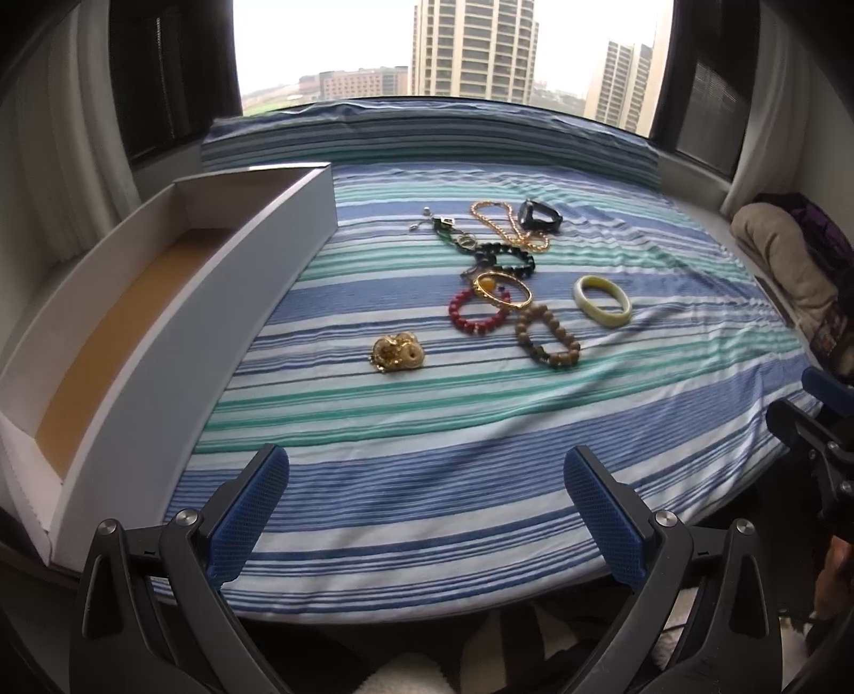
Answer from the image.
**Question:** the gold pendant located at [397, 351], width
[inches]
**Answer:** I'd say 1.8 inches.

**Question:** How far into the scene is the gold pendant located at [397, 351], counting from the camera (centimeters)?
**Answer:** Looks like 28.5 centimeters.

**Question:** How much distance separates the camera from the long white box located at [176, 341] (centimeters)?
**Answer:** 19.2 centimeters or so.

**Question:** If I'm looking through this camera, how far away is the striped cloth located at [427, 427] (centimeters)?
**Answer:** The striped cloth located at [427, 427] sits about 25.1 centimeters away.

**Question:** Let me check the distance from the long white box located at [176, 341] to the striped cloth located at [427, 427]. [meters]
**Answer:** Around 0.204 meters.

